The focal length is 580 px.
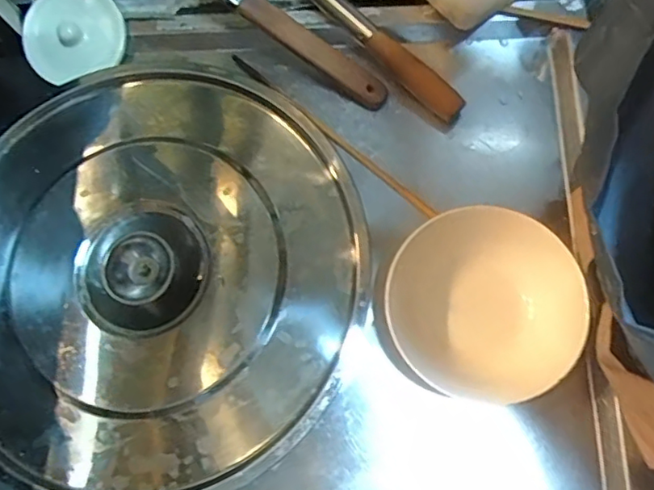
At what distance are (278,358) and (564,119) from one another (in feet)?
1.131

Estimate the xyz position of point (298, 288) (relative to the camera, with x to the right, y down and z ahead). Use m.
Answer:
(-0.026, 0.039, 0.517)

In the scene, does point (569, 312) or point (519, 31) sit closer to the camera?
point (569, 312)

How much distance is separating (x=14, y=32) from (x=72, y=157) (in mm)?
137

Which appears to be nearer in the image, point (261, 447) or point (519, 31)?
point (261, 447)

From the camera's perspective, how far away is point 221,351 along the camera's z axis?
0.502 m

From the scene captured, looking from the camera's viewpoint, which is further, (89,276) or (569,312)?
(89,276)

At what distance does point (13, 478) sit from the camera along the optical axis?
1.591 feet

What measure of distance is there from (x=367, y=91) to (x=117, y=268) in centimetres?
28.1

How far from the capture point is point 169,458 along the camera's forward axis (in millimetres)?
488

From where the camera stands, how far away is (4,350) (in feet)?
1.683

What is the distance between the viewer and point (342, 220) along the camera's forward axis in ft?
1.734

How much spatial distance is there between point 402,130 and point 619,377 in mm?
281

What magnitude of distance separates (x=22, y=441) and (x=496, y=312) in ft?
1.360

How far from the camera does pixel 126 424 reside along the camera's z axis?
0.497 metres

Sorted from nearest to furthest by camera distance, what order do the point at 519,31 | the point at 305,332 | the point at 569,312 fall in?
the point at 569,312 < the point at 305,332 < the point at 519,31

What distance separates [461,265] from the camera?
49.6 centimetres

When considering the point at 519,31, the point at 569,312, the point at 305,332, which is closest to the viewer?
the point at 569,312

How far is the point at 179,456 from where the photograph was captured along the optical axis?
1.600 feet

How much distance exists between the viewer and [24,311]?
0.510 m

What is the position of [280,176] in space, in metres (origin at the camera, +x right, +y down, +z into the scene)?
(-0.043, -0.064, 0.539)

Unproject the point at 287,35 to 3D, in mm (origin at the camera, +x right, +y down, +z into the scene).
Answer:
(-36, -191, 525)

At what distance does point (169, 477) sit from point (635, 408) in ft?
1.188
